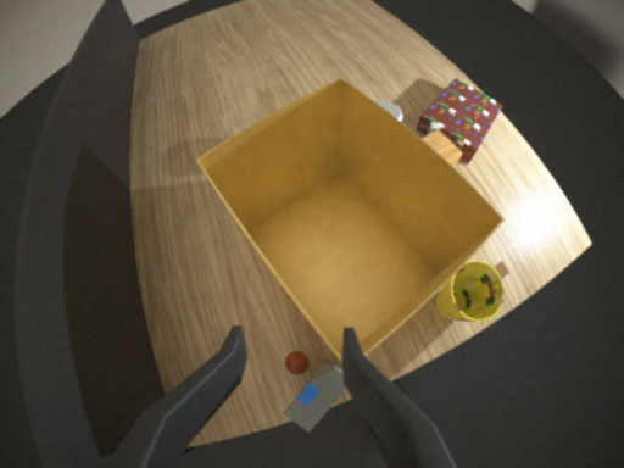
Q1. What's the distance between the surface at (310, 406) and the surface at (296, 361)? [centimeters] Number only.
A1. 11

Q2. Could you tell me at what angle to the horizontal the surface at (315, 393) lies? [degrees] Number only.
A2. 0

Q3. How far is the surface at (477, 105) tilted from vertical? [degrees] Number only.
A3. 90

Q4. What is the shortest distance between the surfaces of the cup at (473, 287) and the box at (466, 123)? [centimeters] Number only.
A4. 27

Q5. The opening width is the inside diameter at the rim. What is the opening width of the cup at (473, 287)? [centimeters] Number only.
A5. 8

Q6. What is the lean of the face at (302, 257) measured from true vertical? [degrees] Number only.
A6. 90

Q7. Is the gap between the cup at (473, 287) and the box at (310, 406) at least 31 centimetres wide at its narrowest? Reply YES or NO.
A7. NO

